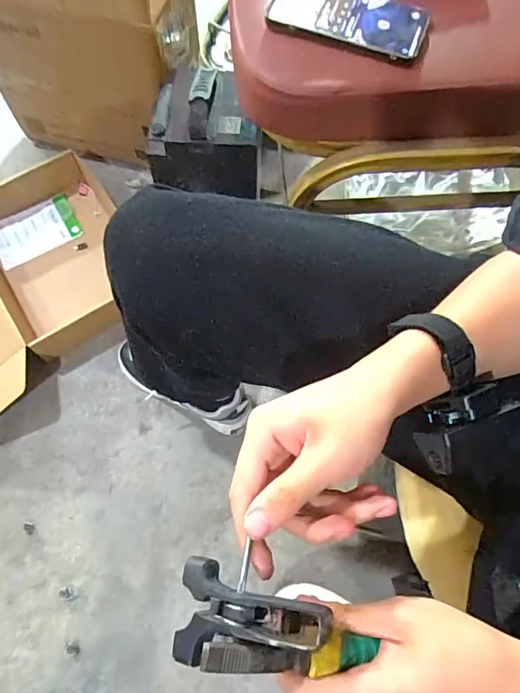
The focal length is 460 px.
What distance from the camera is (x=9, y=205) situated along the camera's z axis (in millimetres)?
966

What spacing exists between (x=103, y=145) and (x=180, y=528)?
2.689 feet

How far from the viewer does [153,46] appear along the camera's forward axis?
0.769 metres

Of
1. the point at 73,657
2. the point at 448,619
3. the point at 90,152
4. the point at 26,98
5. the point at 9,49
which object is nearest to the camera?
the point at 448,619

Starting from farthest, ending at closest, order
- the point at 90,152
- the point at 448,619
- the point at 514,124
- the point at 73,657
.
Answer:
1. the point at 90,152
2. the point at 73,657
3. the point at 514,124
4. the point at 448,619

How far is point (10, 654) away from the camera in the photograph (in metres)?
0.682

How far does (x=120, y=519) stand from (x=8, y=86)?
86.5cm

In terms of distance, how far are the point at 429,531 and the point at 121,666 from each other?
53.2cm

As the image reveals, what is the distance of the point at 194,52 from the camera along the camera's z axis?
0.918m

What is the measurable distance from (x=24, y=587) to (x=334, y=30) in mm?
891

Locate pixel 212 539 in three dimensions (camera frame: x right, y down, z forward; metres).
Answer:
(-0.084, 0.328, 0.753)

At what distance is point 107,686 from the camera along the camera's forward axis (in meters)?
0.670

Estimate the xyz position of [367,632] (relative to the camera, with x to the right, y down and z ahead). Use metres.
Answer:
(0.060, 0.164, 0.259)

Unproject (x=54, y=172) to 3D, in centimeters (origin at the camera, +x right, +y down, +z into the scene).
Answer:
(-44.6, -36.7, 98.2)

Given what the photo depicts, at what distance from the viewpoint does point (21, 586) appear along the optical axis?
2.352 feet

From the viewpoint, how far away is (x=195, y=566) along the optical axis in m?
0.239

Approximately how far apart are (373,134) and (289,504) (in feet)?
1.528

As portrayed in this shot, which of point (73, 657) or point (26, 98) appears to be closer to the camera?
point (73, 657)

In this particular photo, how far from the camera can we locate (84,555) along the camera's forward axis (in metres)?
0.736

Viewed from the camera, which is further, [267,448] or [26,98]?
[26,98]

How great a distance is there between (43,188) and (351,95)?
750mm

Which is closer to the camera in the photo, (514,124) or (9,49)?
(514,124)

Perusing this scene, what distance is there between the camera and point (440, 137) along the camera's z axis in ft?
1.866
